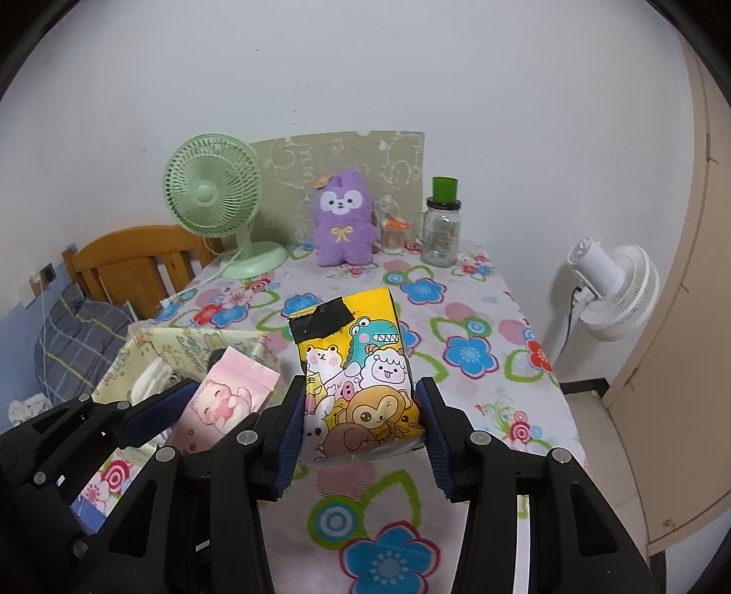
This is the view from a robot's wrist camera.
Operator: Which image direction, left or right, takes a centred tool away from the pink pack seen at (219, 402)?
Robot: right
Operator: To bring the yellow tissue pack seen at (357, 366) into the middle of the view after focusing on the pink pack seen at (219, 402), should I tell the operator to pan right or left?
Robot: right
